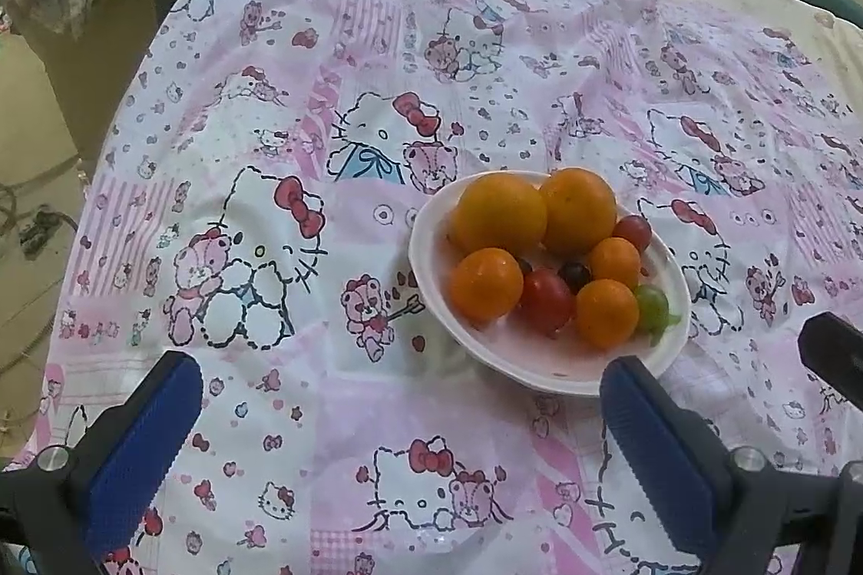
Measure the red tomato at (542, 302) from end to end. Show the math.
Real size ≈ 3.4 cm
Endpoints: (525, 320), (564, 281)
Size in the image = √((564 - 525)² + (320 - 281)²) = 55 px
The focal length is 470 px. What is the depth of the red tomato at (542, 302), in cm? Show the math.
Depth = focal length × real size / size in the image = 470 × 3.4 / 55 = 29.1 cm
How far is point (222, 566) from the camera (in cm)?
15.6
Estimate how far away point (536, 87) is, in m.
0.459
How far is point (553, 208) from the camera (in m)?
0.315
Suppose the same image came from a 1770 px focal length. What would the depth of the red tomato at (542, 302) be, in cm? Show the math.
Depth = focal length × real size / size in the image = 1770 × 3.4 / 55 = 109.4 cm
